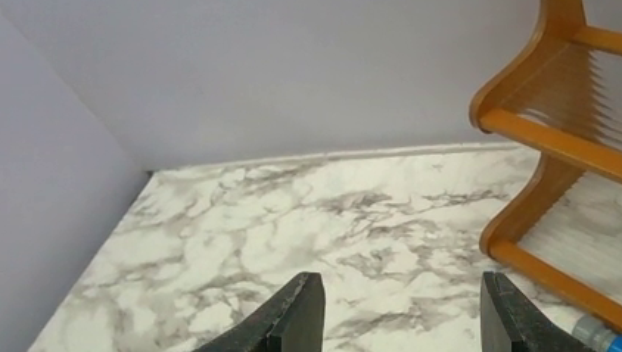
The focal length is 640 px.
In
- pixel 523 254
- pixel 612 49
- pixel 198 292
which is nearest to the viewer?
pixel 612 49

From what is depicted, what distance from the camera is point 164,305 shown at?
80.1 cm

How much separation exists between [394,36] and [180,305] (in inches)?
15.77

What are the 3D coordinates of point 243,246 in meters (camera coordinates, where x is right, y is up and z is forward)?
(-0.079, -0.088, 0.814)

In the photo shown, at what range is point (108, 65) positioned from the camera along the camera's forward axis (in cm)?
92.3

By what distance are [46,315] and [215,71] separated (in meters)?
0.410

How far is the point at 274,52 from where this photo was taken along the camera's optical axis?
0.785m

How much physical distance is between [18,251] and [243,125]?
33.4cm

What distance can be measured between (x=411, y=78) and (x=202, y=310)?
359 millimetres

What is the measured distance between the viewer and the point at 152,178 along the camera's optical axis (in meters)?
1.035

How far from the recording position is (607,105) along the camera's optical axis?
1.634ft

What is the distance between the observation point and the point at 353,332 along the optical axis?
63.8cm

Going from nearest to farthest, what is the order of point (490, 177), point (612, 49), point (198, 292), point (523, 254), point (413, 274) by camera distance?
point (612, 49)
point (523, 254)
point (413, 274)
point (490, 177)
point (198, 292)

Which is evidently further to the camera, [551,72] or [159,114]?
[159,114]

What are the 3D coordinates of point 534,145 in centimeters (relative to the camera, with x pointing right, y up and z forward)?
(17.5, 2.5, 48.3)

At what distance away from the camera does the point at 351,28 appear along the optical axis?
2.344ft

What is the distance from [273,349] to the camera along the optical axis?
10.1 cm

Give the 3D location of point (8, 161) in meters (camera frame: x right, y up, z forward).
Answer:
(-0.386, 0.017, 0.911)

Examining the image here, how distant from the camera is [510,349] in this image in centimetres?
9.3

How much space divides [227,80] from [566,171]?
0.445 meters

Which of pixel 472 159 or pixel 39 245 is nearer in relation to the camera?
pixel 472 159

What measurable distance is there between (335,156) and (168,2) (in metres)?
0.273

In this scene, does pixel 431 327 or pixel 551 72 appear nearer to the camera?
pixel 551 72
